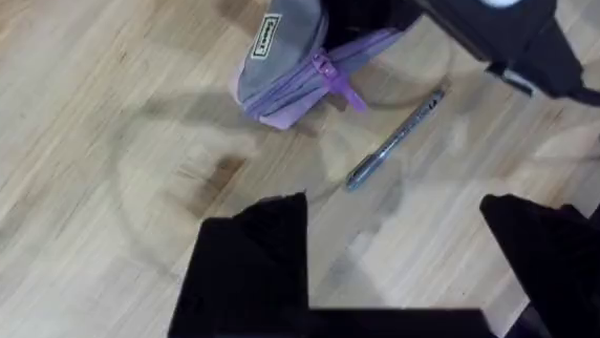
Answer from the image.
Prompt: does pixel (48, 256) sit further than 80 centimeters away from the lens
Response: No.

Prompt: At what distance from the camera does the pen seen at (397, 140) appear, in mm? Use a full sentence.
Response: From where the picture was taken, the pen seen at (397, 140) is about 395 millimeters away.

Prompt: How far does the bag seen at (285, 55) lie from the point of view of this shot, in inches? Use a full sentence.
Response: The z-distance from the camera to the bag seen at (285, 55) is 11.8 inches.

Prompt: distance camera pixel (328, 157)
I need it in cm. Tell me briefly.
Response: The z-distance from the camera to pixel (328, 157) is 39.2 centimeters.

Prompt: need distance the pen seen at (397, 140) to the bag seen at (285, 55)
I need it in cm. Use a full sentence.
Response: The estimated distance from the bag seen at (285, 55) to the pen seen at (397, 140) is 15.8 centimeters.

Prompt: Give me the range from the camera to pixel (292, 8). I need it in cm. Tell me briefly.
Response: From the lens, pixel (292, 8) is about 31.2 centimeters away.

